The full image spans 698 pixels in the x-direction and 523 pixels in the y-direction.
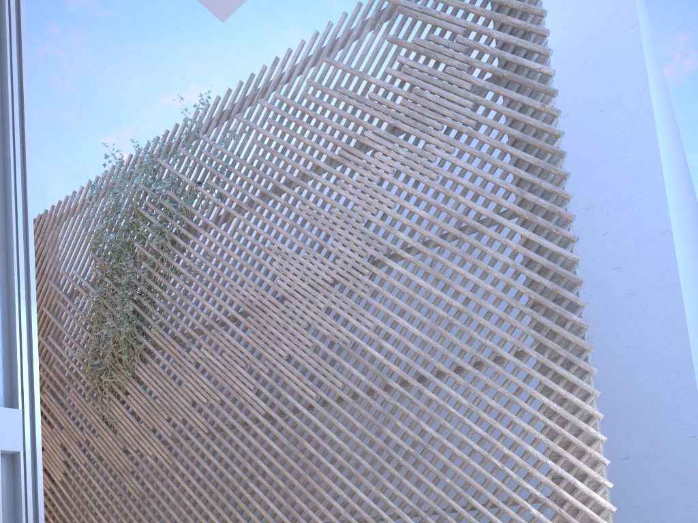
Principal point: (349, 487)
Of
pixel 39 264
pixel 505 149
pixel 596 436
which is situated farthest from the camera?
pixel 39 264

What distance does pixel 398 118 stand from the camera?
3305 mm

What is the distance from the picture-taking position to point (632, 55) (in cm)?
356

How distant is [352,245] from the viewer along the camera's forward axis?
3.43 m

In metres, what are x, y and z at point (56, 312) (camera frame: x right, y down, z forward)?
(-2.69, -1.60, 5.15)

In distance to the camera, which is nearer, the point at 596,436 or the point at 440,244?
the point at 596,436

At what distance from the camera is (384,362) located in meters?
3.28

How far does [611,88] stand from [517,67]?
3.44 ft

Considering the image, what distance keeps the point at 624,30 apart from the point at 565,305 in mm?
2248

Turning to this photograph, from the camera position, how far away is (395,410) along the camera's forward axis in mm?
3308

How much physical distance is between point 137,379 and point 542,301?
316 centimetres

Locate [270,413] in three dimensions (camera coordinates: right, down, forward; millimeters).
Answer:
(-521, -489, 3713)

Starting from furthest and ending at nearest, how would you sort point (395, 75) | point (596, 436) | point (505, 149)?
point (395, 75) → point (505, 149) → point (596, 436)

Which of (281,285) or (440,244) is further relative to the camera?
(281,285)

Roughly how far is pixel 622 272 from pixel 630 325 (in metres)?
0.35

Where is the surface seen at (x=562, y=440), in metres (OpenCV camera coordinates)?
(1.08, -0.24, 2.84)

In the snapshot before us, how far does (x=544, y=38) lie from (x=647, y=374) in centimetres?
192

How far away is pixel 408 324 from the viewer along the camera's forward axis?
127 inches

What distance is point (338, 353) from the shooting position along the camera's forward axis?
3527mm

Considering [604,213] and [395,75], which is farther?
[604,213]

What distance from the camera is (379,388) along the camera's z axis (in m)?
3.30

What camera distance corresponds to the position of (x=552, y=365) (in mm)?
2790

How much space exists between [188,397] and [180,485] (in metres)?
2.37
